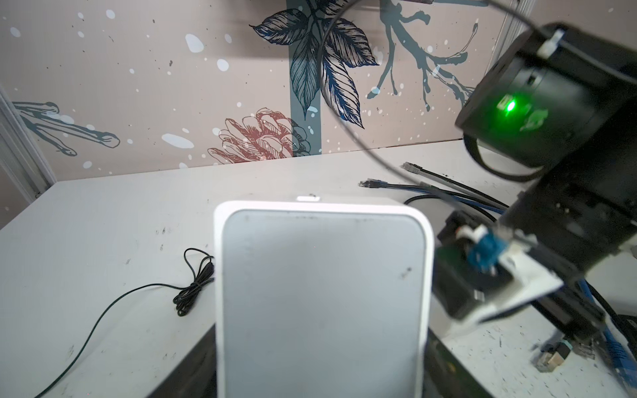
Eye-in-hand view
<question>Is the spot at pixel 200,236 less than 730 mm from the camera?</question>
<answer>Yep.</answer>
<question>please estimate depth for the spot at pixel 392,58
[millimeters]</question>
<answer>About 617 mm.</answer>
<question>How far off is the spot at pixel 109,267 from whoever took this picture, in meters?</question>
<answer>About 0.296 m.</answer>
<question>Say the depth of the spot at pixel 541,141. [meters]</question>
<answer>About 0.124 m.</answer>
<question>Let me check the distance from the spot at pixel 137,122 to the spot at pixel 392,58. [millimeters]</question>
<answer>About 651 mm.</answer>
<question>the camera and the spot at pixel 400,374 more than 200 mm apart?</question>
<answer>Nope.</answer>
